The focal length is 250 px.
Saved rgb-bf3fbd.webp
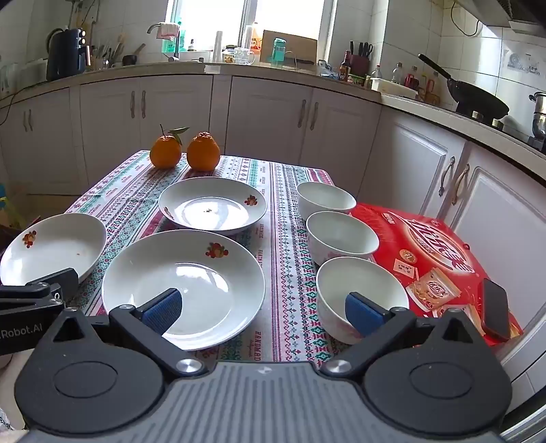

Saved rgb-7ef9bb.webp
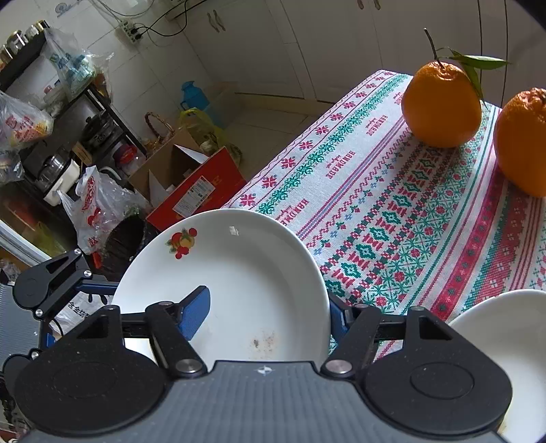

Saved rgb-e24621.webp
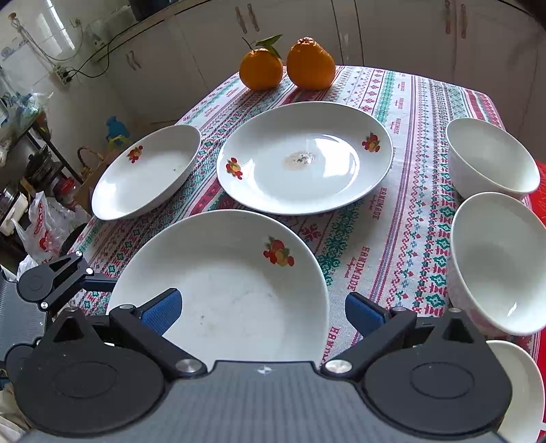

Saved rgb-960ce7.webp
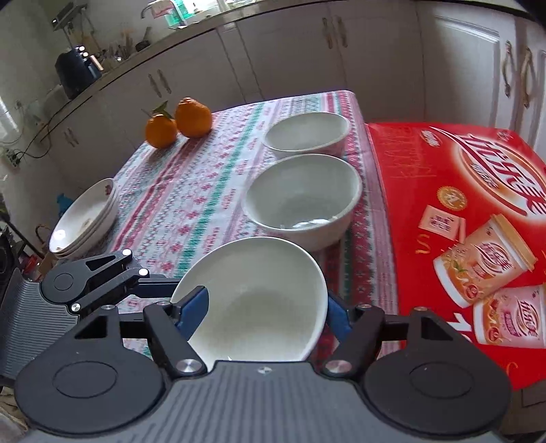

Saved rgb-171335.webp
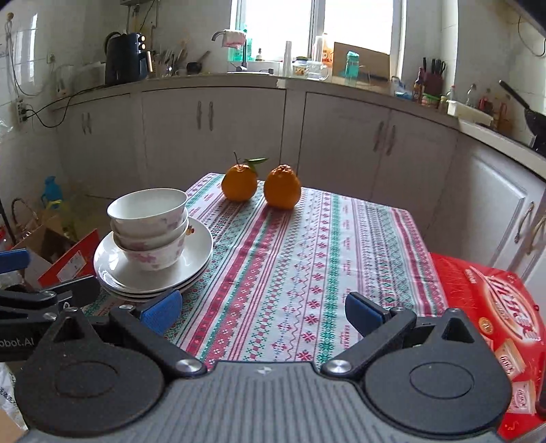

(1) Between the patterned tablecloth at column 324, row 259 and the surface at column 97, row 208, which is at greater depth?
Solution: the surface at column 97, row 208
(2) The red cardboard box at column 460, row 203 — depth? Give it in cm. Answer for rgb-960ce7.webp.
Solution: 23.3 centimetres
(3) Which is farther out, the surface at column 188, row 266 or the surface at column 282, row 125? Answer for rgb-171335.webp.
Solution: the surface at column 282, row 125
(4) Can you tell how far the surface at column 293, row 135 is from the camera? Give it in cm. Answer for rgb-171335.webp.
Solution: 109.4 centimetres
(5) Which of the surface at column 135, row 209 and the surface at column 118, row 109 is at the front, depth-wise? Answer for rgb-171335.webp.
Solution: the surface at column 135, row 209
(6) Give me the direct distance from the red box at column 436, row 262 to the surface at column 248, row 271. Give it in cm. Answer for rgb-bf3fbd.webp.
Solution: 39.6 centimetres
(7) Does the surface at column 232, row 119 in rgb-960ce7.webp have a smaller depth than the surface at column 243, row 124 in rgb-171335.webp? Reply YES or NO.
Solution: YES
